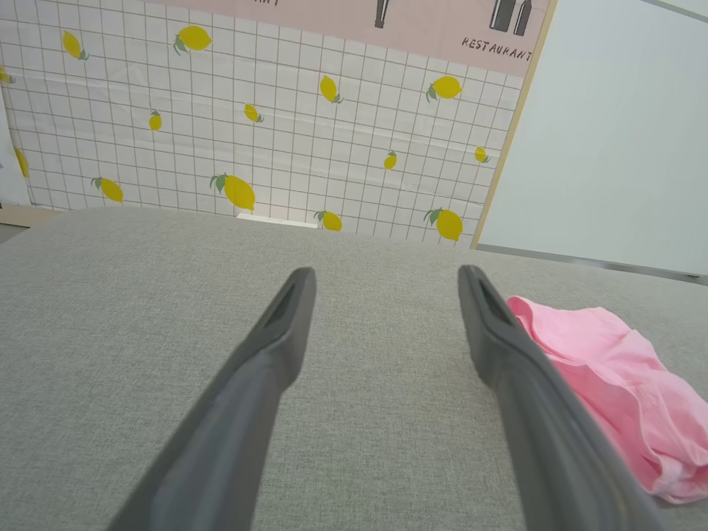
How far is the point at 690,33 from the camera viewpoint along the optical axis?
85.5cm

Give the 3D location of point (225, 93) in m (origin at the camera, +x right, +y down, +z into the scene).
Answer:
(-0.306, -0.413, 0.846)

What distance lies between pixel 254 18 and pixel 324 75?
0.189m

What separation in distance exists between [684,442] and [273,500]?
252mm

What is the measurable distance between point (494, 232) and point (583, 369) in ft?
3.298

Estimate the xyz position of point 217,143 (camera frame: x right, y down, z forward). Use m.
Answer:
(-0.345, -0.312, 0.908)

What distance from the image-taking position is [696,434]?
0.215 meters

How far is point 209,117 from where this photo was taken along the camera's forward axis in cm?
87.6

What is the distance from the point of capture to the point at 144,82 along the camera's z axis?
83.5 cm

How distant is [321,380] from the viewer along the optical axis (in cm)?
26.2

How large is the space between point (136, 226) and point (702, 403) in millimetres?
562

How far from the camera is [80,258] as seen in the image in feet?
1.191

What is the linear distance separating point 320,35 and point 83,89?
583 mm

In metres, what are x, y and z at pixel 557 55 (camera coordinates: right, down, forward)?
(0.541, -0.561, 0.890)

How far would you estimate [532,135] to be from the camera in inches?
39.35

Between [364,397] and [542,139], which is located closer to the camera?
[364,397]

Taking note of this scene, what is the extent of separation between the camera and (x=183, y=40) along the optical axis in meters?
0.789

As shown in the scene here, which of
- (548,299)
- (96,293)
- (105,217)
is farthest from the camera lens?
(105,217)

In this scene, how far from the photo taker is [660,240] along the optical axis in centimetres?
117.9

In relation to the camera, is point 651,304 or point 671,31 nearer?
point 651,304

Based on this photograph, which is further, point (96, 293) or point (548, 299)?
point (548, 299)

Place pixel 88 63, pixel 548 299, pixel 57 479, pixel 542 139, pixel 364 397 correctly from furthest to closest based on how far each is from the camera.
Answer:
pixel 542 139 → pixel 88 63 → pixel 548 299 → pixel 364 397 → pixel 57 479

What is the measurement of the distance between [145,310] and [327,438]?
0.186 metres
